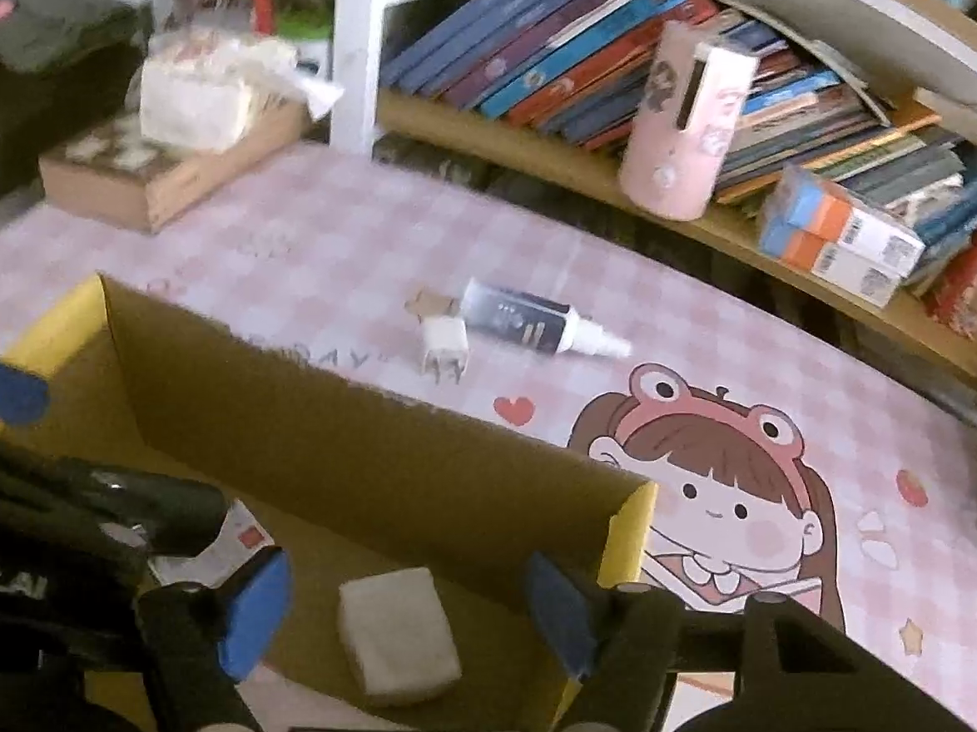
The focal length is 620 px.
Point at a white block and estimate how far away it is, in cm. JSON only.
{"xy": [397, 640], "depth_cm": 24.1}
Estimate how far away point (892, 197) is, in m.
0.428
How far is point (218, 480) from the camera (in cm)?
31.4
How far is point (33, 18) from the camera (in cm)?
61.6
